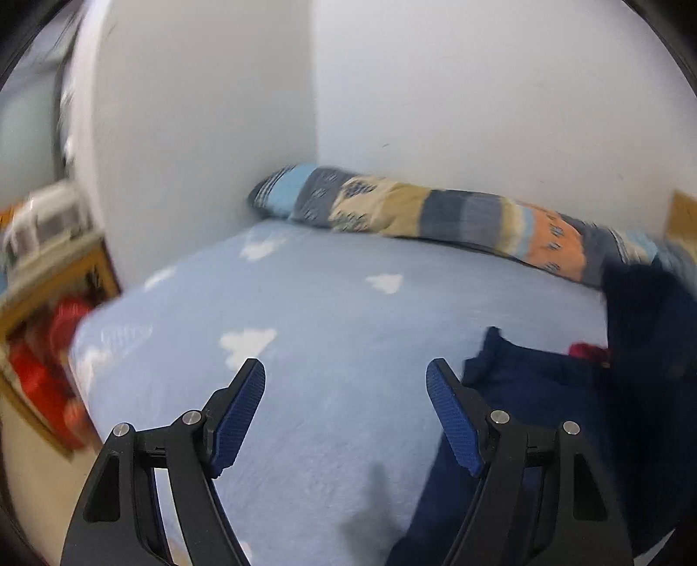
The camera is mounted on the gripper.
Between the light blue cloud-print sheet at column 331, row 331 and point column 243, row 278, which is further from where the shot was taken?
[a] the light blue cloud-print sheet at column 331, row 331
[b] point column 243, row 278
[b]
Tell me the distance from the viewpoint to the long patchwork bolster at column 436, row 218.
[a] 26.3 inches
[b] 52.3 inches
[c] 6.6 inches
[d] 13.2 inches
[a]
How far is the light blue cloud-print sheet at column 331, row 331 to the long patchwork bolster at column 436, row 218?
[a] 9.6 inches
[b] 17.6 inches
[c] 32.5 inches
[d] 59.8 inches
[b]
